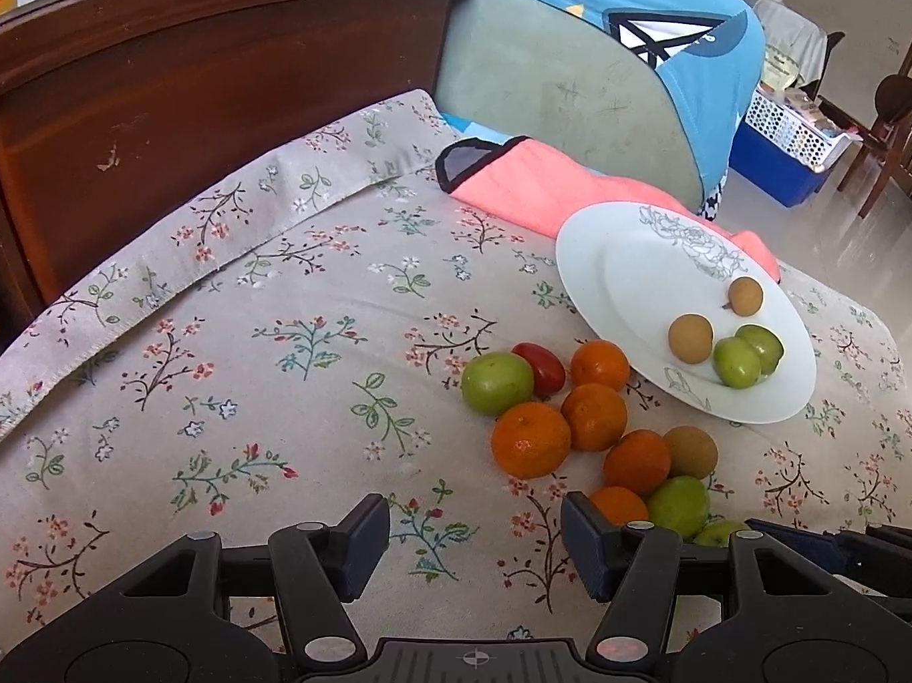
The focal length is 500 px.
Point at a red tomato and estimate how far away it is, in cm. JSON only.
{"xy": [549, 376], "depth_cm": 24.1}
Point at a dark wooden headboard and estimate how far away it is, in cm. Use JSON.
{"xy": [100, 107], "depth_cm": 17.2}
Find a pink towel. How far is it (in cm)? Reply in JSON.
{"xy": [523, 183], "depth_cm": 35.3}
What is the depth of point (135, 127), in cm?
20.0
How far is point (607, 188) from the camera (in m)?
0.382
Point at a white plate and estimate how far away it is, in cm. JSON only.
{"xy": [638, 267], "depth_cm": 33.4}
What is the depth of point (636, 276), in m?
0.327
